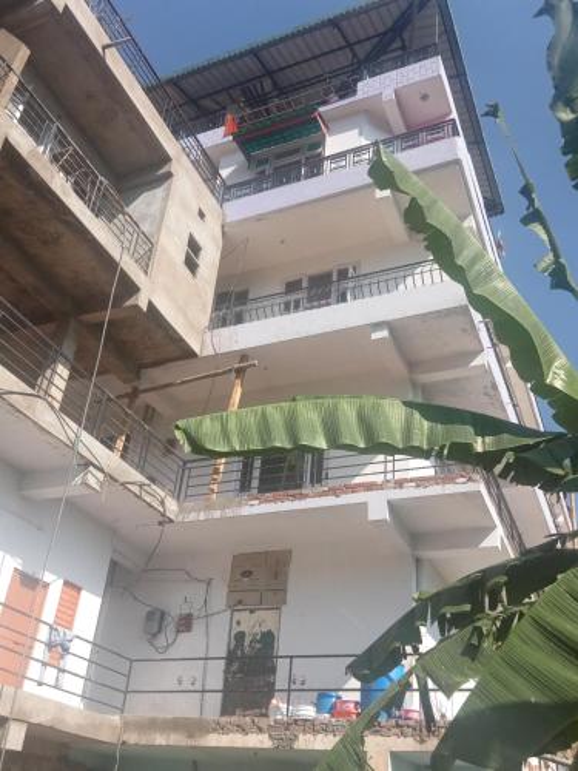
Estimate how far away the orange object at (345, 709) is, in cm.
1005.5
